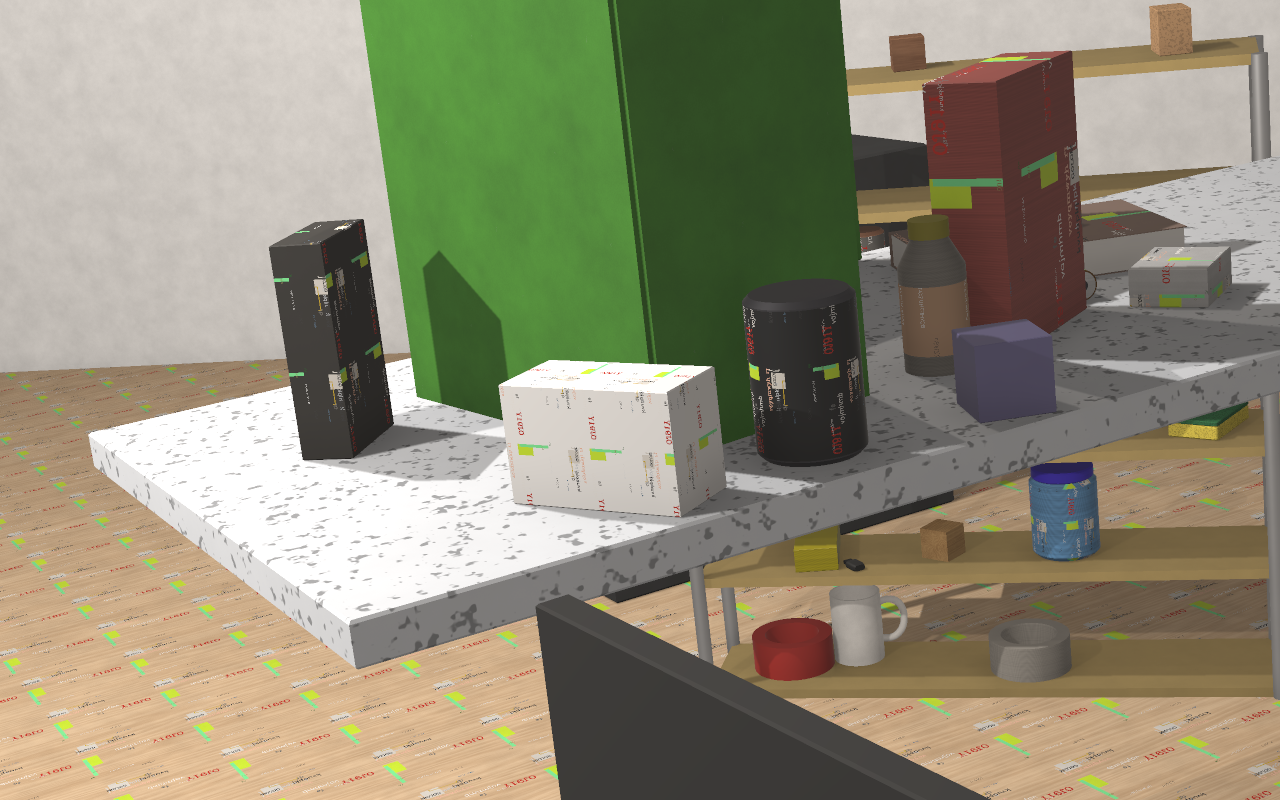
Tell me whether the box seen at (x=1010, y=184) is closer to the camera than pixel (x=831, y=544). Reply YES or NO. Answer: YES
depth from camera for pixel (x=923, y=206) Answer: 2.68 m
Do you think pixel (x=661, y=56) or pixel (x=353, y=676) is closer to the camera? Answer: pixel (x=661, y=56)
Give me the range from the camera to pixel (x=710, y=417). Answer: 1.33 m
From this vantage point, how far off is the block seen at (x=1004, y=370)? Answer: 1.42 m
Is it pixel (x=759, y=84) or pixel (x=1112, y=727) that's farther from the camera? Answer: pixel (x=1112, y=727)
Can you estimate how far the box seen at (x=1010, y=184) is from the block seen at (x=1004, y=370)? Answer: 0.19 m
